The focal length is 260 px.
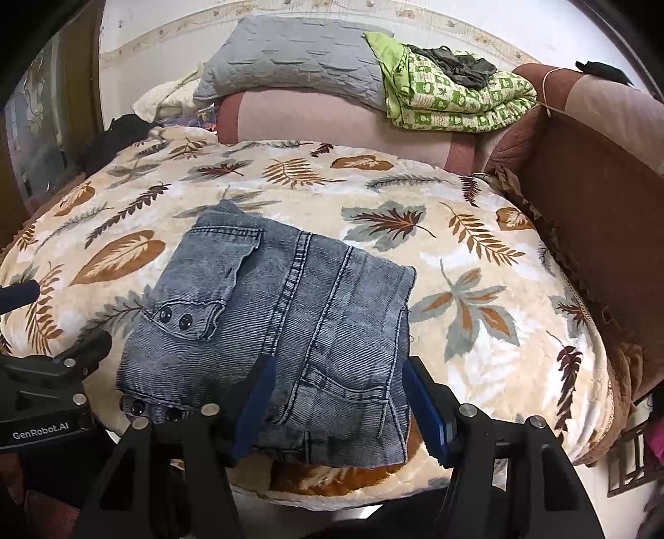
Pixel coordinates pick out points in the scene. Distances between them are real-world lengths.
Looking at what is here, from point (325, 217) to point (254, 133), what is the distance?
1.631ft

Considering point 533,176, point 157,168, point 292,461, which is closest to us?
point 292,461

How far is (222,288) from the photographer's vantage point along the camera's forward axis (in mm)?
189

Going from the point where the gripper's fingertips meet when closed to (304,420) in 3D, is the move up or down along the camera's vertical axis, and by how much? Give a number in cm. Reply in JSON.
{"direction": "down", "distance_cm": 4.6}

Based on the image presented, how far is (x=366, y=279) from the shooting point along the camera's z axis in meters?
0.221

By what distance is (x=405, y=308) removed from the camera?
0.787 ft

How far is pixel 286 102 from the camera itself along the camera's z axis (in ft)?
1.895

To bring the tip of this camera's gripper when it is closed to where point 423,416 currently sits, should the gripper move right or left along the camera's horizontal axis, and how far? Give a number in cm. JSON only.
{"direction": "right", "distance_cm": 3.1}

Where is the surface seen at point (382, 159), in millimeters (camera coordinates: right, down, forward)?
(121, -350, 601)

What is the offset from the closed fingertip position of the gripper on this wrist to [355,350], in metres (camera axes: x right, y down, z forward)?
(0.014, 0.008, 0.063)

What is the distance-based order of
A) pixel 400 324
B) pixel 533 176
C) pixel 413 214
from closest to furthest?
pixel 400 324
pixel 413 214
pixel 533 176

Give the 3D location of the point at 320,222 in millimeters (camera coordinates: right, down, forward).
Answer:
(-24, -104, 369)

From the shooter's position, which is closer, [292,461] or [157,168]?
[292,461]

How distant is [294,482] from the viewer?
16.2cm

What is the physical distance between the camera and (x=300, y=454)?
0.148m

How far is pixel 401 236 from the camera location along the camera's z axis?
1.201 ft

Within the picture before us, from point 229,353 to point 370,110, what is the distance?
70.4 cm

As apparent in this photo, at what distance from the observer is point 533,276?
1.146 feet

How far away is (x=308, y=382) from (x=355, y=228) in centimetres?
25.7

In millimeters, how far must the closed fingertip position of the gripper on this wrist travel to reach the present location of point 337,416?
58

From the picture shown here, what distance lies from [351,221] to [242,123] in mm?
557

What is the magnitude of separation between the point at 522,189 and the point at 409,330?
0.714 m

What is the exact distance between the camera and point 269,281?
19.8 centimetres

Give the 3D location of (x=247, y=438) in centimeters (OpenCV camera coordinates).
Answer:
(-2.9, 4.8, 7.0)

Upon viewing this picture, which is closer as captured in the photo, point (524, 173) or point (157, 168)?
point (157, 168)

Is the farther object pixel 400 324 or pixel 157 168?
pixel 157 168

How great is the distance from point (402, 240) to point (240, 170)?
1.226ft
